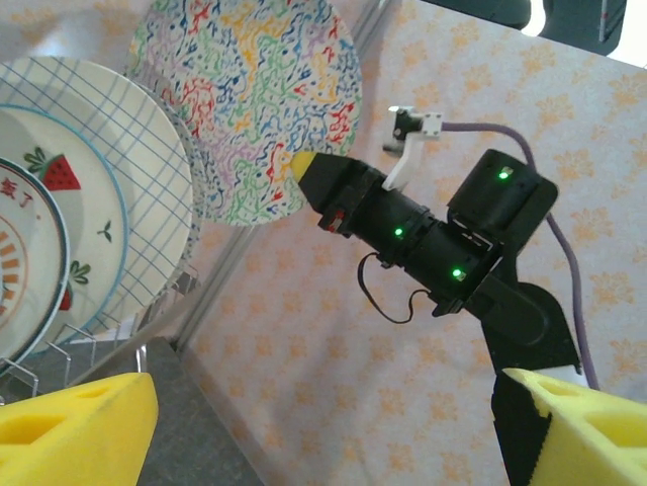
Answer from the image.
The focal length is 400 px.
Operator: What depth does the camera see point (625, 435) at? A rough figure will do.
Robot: 0.07 m
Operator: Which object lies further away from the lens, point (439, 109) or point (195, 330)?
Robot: point (195, 330)
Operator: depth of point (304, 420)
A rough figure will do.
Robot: 0.81 m
